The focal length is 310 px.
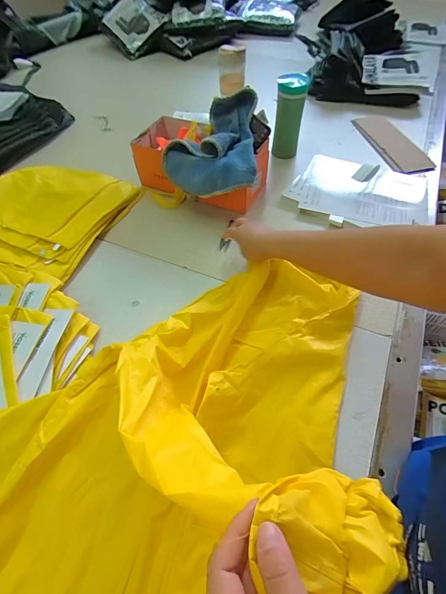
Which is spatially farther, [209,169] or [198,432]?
[209,169]

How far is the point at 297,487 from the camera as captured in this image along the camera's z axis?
0.730 feet

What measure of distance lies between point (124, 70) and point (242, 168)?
3.788 ft

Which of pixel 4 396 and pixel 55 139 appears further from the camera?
pixel 55 139

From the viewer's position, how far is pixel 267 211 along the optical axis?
2.455 feet

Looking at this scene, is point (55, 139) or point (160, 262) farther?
point (55, 139)

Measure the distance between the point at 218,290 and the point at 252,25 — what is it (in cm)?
149.8

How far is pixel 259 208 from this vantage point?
2.477 feet

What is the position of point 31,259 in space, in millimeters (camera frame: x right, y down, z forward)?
(-397, -78, 638)

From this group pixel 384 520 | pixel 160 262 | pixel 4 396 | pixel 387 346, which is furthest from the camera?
pixel 160 262

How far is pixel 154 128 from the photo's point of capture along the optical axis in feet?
2.556

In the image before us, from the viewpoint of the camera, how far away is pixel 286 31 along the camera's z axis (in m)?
1.443

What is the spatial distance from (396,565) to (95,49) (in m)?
1.794

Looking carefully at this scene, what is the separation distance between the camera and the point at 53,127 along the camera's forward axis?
37.83 inches

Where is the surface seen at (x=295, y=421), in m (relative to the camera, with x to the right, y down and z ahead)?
(0.105, 0.181, 0.447)

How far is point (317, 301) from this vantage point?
56.5 cm

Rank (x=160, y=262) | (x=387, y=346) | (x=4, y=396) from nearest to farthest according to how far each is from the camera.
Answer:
(x=4, y=396), (x=387, y=346), (x=160, y=262)

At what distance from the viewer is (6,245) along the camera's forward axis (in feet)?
2.219

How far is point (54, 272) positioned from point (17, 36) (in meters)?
1.380

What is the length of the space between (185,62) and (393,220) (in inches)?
46.56

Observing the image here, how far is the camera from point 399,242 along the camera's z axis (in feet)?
1.158

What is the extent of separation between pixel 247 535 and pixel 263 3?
6.434 ft

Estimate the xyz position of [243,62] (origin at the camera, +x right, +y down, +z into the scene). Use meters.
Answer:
(0.058, -0.676, 0.886)
